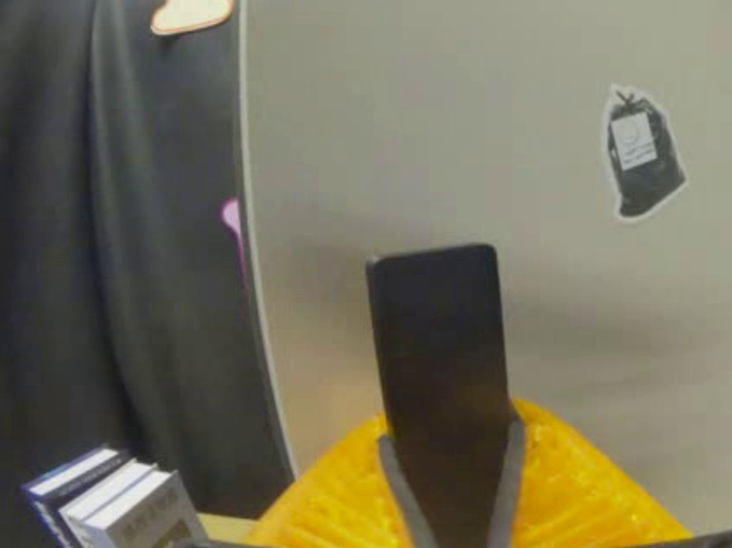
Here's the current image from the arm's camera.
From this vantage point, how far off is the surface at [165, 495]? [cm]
55.0 centimeters
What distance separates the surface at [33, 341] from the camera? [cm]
70.6 centimeters
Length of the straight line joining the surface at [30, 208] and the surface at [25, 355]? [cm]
23.3 centimeters
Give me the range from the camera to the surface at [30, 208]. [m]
0.707 meters
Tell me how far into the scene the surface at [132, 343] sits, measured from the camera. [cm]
82.3 centimeters
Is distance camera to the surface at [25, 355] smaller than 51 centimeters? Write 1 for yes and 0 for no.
0
